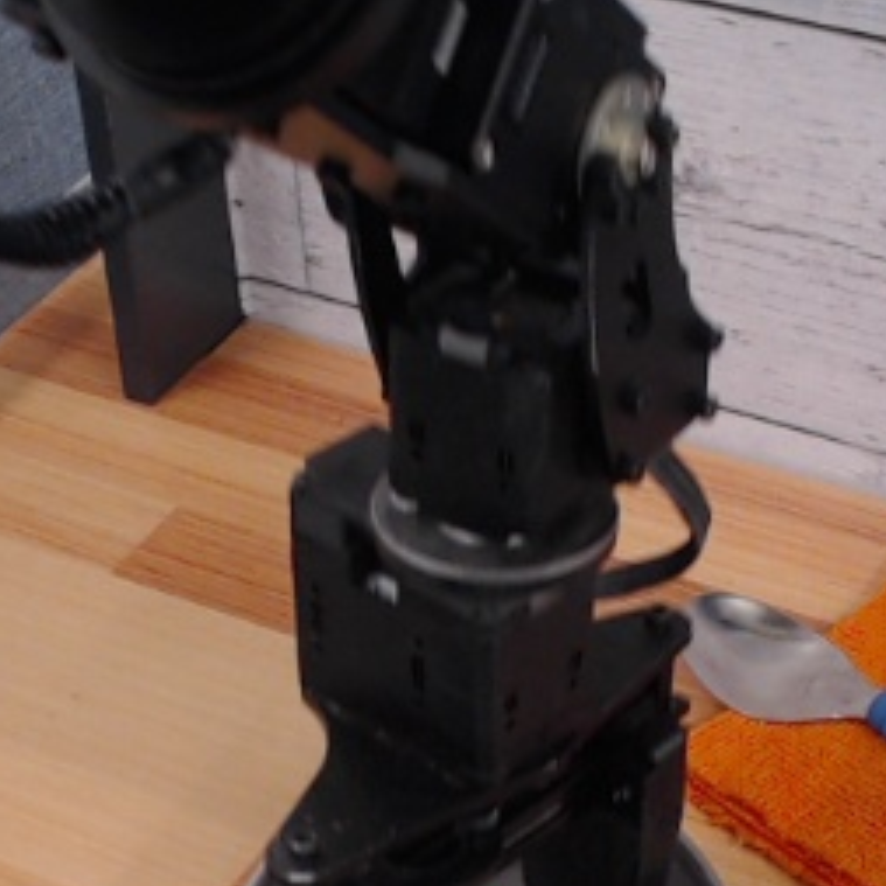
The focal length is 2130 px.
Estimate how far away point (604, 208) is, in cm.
29.6
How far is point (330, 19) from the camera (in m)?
0.23
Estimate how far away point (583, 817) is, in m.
0.41
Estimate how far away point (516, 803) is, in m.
0.38
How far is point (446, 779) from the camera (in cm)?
35.9
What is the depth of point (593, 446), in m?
0.33
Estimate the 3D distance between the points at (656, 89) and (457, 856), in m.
0.13
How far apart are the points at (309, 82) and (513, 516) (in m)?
0.11
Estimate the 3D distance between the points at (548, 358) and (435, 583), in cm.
4.1
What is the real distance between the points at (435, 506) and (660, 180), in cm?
6.3
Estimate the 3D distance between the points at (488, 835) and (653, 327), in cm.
9.9
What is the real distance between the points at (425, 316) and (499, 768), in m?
0.08
